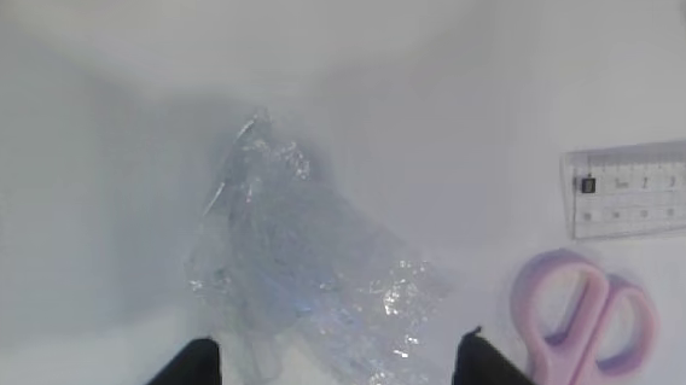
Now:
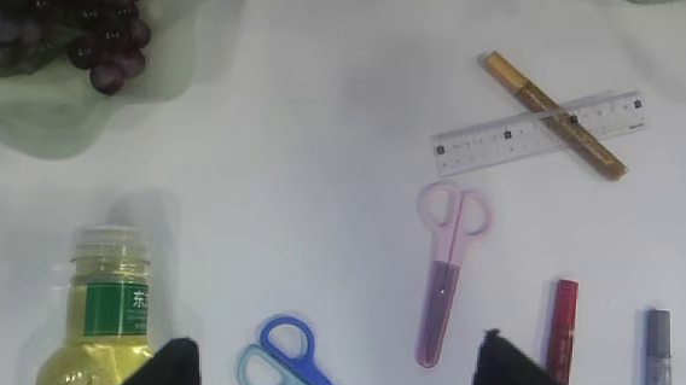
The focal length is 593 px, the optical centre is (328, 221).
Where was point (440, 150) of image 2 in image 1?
[586, 185]
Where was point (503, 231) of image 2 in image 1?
[664, 364]
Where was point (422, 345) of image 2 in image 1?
out of view
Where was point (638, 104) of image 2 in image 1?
out of view
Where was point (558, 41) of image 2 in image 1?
out of view
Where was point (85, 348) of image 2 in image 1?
out of view
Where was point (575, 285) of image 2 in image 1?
out of view
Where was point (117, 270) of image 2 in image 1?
out of view
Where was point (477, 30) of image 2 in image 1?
out of view
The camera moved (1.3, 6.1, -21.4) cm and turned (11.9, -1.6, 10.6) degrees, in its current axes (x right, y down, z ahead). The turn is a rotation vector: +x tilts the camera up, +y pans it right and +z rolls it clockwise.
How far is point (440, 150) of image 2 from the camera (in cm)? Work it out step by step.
Same point in image 1: (586, 185)
Lens distortion: small
With the camera's turn undone = (586, 185) rotated by (-11.9, 1.6, -10.6) degrees = (606, 259)
Shift in x = 606 - 440 = 166 px
Pixels from centre = 606 - 328 = 278 px
Depth = (focal length · move right - pixels from centre · move ahead) / shift = (593 · 1.3 - 278 · (-21.4)) / 166 = (770.9 - (-5949.2)) / 166 = 6720.1 / 166 = 40.5 cm
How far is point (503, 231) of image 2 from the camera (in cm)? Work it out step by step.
Same point in image 1: (664, 364)
Lens distortion: small
With the camera's turn undone = (664, 364) rotated by (-11.9, 1.6, -10.6) degrees = (743, 432)
Shift in x = 743 - 503 = 240 px
Pixels from centre = 743 - 328 = 415 px
Depth = (focal length · move right - pixels from centre · move ahead) / shift = (593 · 1.3 - 415 · (-21.4)) / 240 = (770.9 - (-8881)) / 240 = 9651.9 / 240 = 40.2 cm
